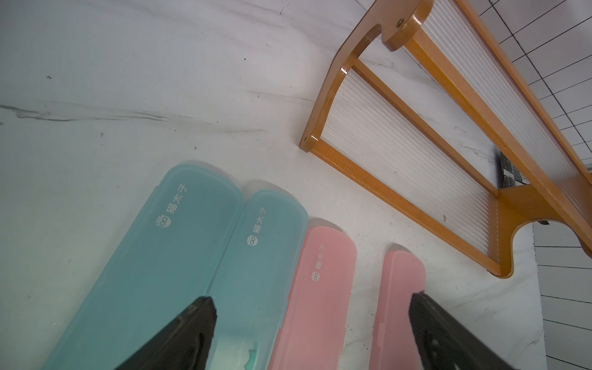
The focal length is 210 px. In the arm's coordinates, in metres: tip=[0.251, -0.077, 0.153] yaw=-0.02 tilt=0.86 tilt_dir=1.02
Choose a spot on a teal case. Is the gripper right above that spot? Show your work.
Teal case: at (249, 290)
Where the gripper would land: (239, 271)
Offset right in the image ≈ 0.010 m
Offset up in the image ≈ -0.018 m
Image right, in the arm's axes = (cos(yaw), sin(yaw)) = (cos(-0.02), sin(-0.02)) = (1.000, -0.020)
Image up, in the arm's axes = (-sin(yaw), cos(yaw)) = (0.020, 1.000)
Move = offset right * image right + offset up * image up = 0.010 * (1.000, -0.020) + (-0.018) * (0.020, 1.000) = (0.010, -0.018) m
Goal = tip + move = (0.251, -0.077) + (0.010, -0.018) = (0.261, -0.095) m
Distance to move = sqrt(0.010^2 + (-0.018)^2) = 0.021 m
Lined up (within 0.02 m)? 0.021 >= 0.02, so no
